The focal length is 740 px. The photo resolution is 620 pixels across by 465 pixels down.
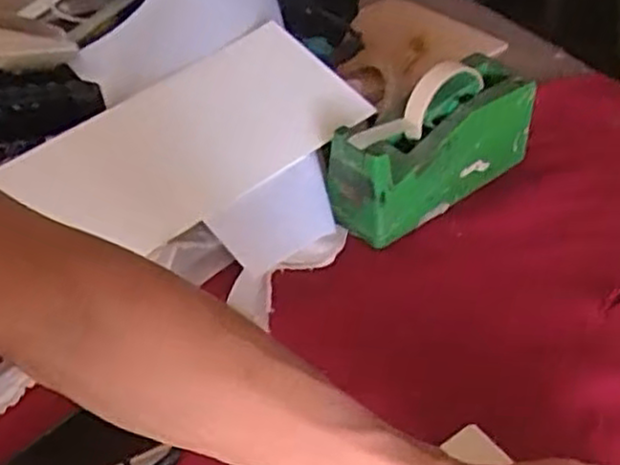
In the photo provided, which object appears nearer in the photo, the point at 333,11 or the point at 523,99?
the point at 523,99

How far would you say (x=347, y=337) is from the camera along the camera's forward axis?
23.57 inches

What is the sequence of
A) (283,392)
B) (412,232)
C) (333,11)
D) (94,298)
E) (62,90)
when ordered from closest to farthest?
(94,298) → (283,392) → (412,232) → (62,90) → (333,11)

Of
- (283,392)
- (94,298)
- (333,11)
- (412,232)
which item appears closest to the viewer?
(94,298)

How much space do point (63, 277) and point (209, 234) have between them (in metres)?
0.306

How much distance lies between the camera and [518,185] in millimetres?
714

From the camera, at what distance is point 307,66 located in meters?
0.722

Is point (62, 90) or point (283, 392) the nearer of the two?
point (283, 392)

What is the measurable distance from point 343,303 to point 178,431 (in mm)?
277

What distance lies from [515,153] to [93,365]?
49.6cm

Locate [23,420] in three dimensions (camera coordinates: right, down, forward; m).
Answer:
(-0.201, 0.133, 0.539)

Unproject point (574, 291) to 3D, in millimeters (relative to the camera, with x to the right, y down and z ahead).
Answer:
(218, 48, 592)

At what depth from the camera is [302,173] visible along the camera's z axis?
0.652 metres

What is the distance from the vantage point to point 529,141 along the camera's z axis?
75.5 centimetres

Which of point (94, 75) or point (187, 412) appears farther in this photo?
point (94, 75)

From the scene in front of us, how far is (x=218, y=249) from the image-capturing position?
0.624 m

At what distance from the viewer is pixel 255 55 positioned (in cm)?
72.4

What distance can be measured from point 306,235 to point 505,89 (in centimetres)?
22.9

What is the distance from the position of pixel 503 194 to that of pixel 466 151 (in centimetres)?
8.2

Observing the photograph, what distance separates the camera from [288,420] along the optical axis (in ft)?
1.204

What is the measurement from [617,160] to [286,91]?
0.335m

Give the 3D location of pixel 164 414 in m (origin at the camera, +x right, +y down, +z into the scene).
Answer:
(-0.068, 0.085, 0.352)

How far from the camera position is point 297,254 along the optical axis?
0.614m
